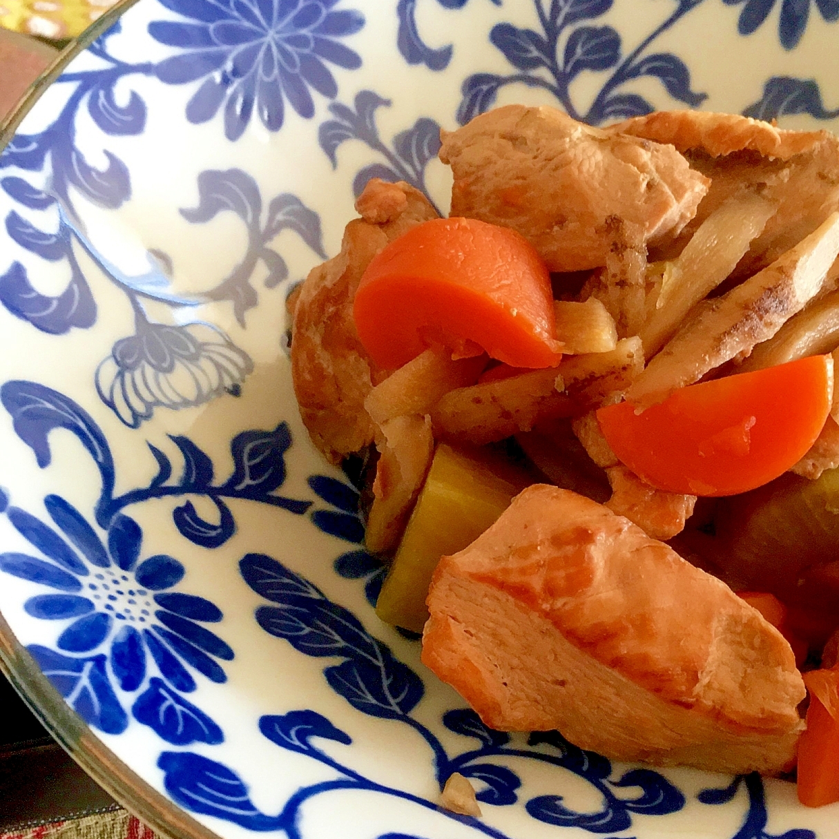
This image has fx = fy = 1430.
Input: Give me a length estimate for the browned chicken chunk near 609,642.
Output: Judging from the image, the browned chicken chunk near 609,642 is about 2.1 inches long.
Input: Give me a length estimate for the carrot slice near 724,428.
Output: Judging from the image, the carrot slice near 724,428 is about 1.2 inches long.
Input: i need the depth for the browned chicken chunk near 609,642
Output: The camera sees the browned chicken chunk near 609,642 at a depth of 7.3 inches.
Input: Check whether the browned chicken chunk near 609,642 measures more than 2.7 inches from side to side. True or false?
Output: false
